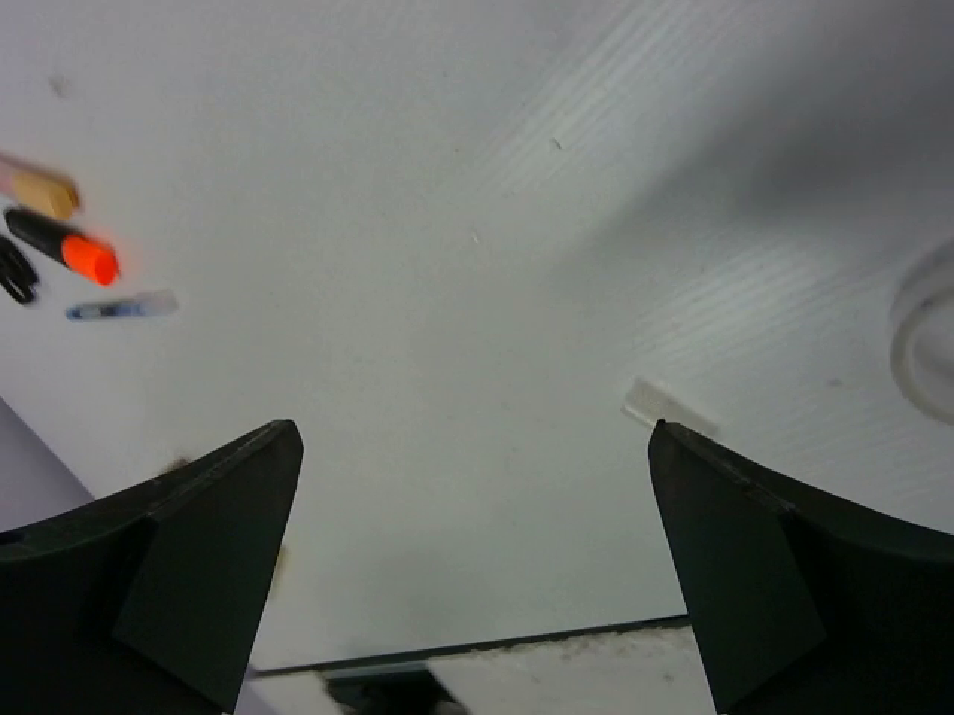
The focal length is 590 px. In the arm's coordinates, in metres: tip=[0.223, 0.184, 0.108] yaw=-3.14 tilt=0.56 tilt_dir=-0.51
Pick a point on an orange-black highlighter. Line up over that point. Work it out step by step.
Orange-black highlighter: pixel (54, 239)
Going straight down, the gripper lands at: (606, 275)
Offset right in the image ≈ -0.393 m
Offset up in the image ≈ -0.056 m, after correcting for the viewing angle (in raw pixels, the point is above the landing spot)
Image right, in the arm's axes = (cos(yaw), sin(yaw)) = (cos(-3.14), sin(-3.14)) = (-1.000, -0.002)
Image up, in the arm's axes = (-sin(yaw), cos(yaw)) = (0.002, -1.000)
Move = offset right × image right + offset up × image up = -0.393 × (-1.000, -0.002) + (-0.056) × (0.002, -1.000) = (0.393, 0.057) m
Target = tip + move = (0.223, 0.184) + (0.393, 0.057) = (0.616, 0.241) m
Distance to move = √(0.393² + 0.057²) = 0.397 m
Lined up already (within 0.02 m)? 0.397 ≥ 0.02, so no
